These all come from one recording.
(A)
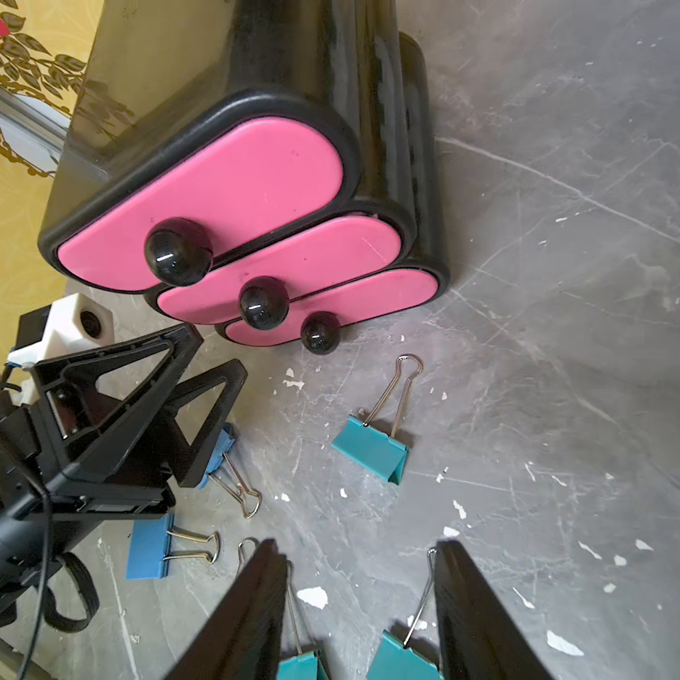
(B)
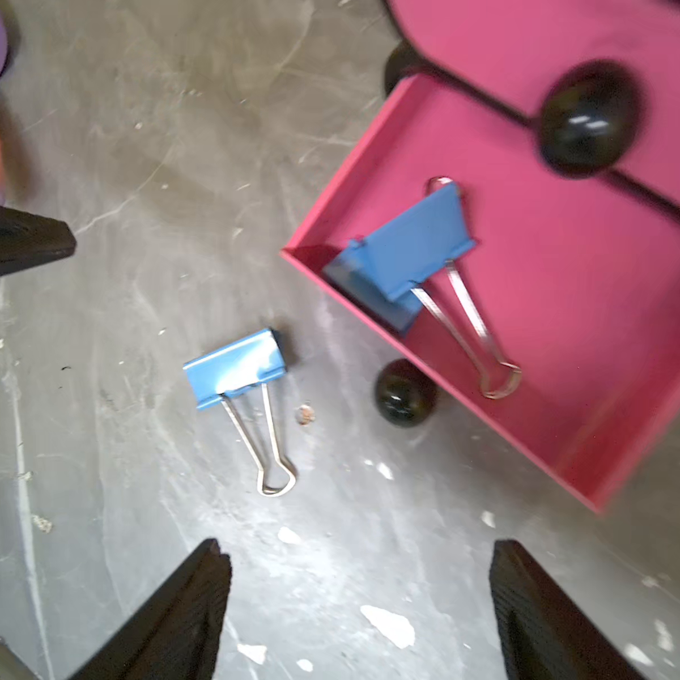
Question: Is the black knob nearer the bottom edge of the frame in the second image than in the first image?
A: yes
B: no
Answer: A

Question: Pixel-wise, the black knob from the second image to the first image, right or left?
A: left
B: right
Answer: A

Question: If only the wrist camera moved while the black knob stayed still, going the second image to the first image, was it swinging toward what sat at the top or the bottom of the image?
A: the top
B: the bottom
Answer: B

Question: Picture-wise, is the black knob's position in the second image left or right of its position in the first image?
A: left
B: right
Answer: B

